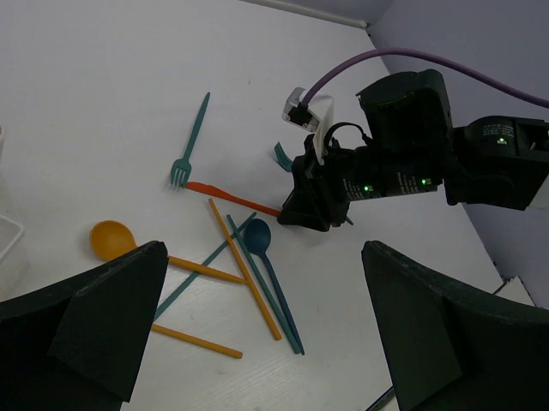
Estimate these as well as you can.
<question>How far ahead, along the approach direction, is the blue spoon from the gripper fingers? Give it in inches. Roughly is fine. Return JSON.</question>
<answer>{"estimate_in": 6}</answer>
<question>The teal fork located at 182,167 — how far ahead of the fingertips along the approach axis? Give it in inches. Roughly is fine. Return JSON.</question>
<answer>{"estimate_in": 9}</answer>
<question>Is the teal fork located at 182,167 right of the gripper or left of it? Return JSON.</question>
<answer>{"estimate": "left"}</answer>
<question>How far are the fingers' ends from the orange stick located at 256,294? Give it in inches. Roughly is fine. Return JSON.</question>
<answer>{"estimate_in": 10}</answer>
